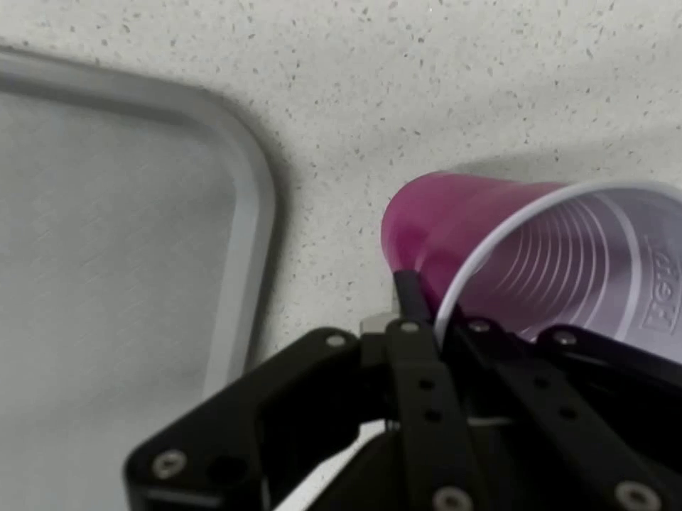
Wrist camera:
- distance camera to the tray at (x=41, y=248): 0.265 m
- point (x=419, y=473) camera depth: 0.076 m
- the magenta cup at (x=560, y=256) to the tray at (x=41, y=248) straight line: 0.249 m
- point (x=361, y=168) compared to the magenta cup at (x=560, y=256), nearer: The magenta cup at (x=560, y=256)
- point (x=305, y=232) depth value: 0.290 m
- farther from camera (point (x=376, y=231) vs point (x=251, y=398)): Point (x=376, y=231)
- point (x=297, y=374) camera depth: 0.108 m
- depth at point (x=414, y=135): 0.279 m
